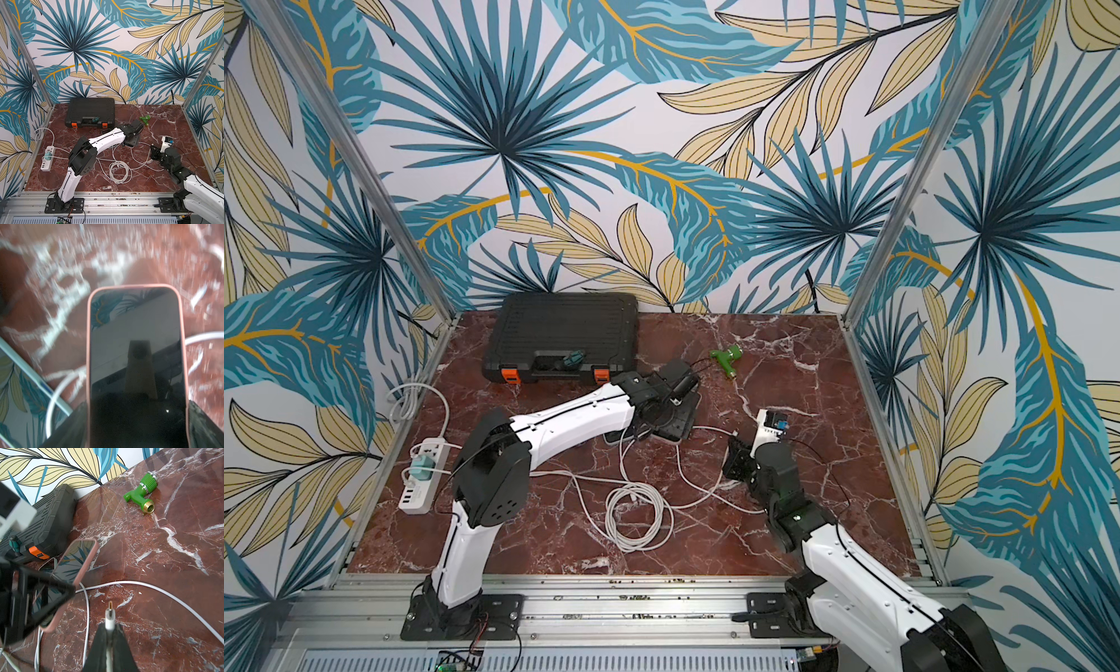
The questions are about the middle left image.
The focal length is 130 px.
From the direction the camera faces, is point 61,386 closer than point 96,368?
No

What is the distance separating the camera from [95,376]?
0.095m

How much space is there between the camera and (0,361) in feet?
0.607

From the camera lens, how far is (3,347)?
0.183 meters

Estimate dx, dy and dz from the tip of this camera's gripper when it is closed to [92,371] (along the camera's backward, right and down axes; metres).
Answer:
(-0.003, -0.032, -0.026)

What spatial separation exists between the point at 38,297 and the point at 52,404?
0.130 metres

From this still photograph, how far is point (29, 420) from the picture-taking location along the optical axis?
17.9 centimetres

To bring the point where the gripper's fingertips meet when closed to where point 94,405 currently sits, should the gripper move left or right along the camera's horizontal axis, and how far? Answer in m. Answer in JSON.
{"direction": "left", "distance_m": 0.031}

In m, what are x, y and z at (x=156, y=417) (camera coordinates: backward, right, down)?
(-0.079, 0.030, 0.051)

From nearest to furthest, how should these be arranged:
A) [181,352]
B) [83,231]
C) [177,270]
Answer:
1. [181,352]
2. [177,270]
3. [83,231]

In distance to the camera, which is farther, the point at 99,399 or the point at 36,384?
the point at 36,384

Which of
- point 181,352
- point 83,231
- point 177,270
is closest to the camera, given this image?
point 181,352

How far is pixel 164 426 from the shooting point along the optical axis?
0.078 meters

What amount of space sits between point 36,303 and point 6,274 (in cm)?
5.4

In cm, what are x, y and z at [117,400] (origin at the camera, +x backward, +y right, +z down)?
(-8.7, 0.5, 4.1)

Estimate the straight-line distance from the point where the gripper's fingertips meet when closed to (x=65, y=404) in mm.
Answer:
117

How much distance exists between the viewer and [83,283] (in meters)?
0.180

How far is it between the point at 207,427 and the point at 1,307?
234mm

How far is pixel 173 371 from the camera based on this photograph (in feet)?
0.272

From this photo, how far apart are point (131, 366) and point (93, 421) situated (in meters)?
0.042

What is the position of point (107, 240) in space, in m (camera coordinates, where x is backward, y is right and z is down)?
(-0.176, -0.005, -0.124)

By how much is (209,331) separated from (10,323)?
0.879 feet

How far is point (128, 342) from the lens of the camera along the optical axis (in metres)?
0.094

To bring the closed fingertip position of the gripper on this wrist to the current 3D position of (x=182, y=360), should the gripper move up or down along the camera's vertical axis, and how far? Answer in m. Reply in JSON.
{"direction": "up", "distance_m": 0.033}

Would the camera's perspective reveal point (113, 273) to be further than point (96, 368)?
Yes

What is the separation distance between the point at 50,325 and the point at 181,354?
0.548 feet

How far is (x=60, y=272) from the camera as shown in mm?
186
